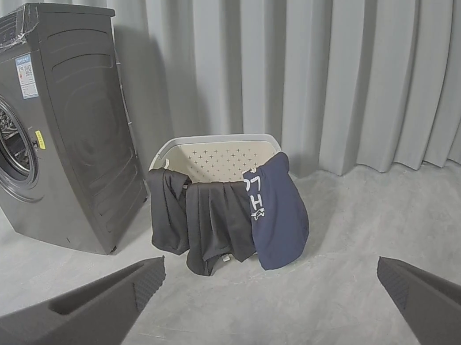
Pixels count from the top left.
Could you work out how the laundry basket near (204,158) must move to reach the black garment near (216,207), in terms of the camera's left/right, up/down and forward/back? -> Right: 0.092 metres, down: 0.119 metres and back: 0.233 metres.
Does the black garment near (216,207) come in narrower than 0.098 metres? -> No.
